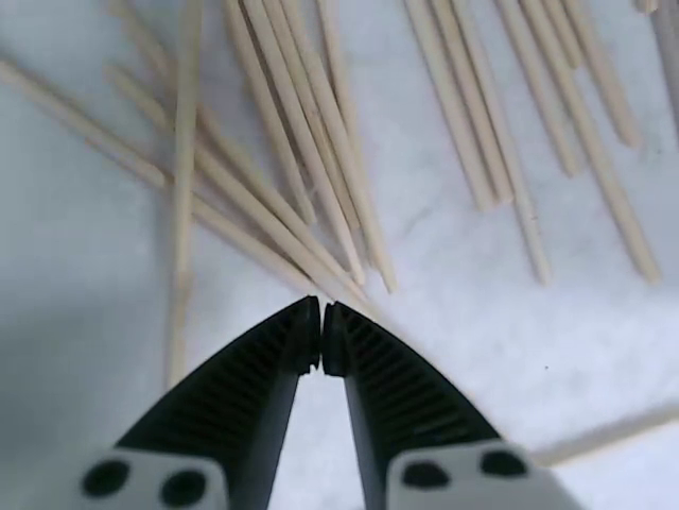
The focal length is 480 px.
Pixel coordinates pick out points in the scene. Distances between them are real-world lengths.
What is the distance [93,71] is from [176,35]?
0.028m

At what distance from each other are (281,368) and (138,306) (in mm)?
74

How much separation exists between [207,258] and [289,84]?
65mm

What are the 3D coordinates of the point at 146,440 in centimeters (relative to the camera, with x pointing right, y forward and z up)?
(-3.5, 8.3, -3.2)

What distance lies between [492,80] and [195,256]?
12.3cm

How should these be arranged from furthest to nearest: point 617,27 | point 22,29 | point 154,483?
point 617,27, point 22,29, point 154,483

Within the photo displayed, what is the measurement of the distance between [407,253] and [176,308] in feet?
0.265

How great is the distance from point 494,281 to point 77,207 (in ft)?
0.472

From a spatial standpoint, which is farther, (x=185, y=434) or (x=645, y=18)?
(x=645, y=18)

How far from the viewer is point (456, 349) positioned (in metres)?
0.175

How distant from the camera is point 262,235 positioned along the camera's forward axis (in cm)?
16.4

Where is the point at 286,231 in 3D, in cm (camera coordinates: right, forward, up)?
(-2.1, 16.3, 0.8)

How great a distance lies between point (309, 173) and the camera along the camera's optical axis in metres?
0.165

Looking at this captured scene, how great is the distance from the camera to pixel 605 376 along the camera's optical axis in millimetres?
184

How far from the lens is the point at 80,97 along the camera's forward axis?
5.97 inches

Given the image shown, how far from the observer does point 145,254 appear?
6.15 inches

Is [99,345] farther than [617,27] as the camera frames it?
No

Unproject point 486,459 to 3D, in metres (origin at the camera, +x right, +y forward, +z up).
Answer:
(0.022, 0.077, -0.033)

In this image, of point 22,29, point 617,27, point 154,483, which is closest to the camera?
point 154,483

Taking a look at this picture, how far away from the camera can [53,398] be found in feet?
0.500

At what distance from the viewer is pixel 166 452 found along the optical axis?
80 mm

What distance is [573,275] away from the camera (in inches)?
7.15

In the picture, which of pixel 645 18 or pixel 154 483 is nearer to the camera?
pixel 154 483
